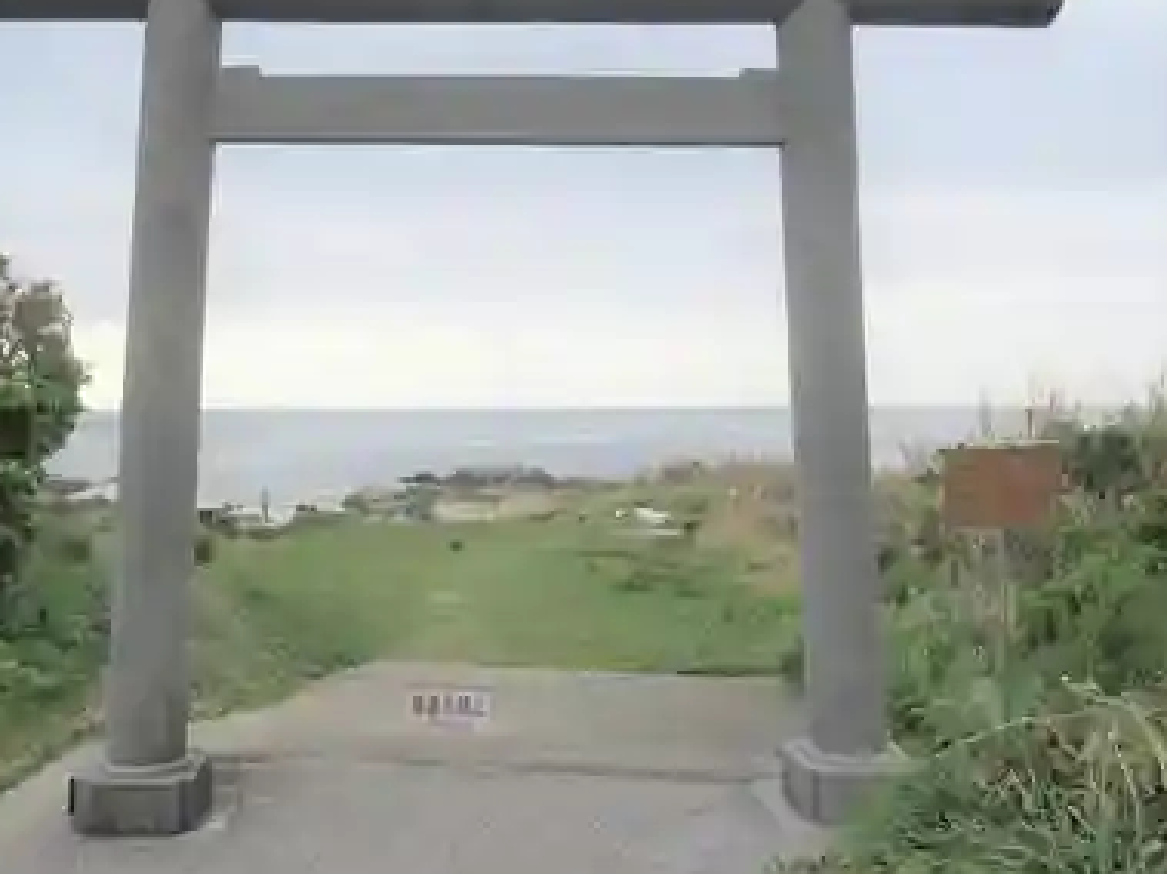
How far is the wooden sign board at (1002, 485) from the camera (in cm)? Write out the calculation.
Endpoints: (942, 485), (1062, 485)
True size ≈ 37.7 cm
Size in pixels = 1062 - 942 = 120 px
Focal length ≈ 1230 px
Depth = focal length · true size / size in pixels = 1230 · 37.7 / 120 = 386.4 cm
